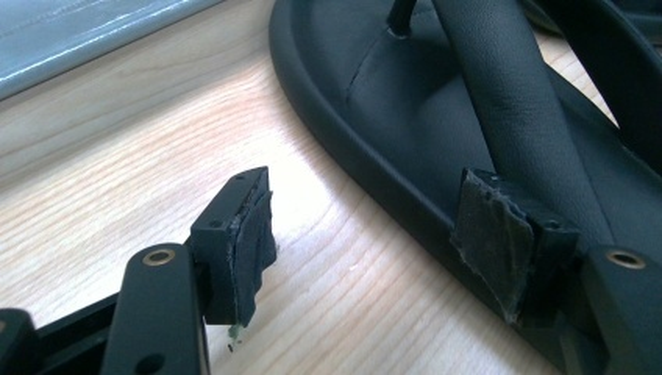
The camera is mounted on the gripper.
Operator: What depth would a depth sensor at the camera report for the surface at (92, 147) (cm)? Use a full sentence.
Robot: The camera's distance to the surface at (92, 147) comes out to 13.6 cm.
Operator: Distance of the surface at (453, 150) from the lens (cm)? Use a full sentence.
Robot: From the viewpoint of this photo, the surface at (453, 150) is 13.8 cm away.
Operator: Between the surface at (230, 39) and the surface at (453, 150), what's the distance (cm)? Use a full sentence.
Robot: The surface at (230, 39) and the surface at (453, 150) are 11.9 cm apart.
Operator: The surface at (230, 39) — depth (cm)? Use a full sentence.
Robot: The surface at (230, 39) lies at roughly 16.7 cm from the camera.
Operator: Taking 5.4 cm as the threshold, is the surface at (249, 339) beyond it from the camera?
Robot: yes
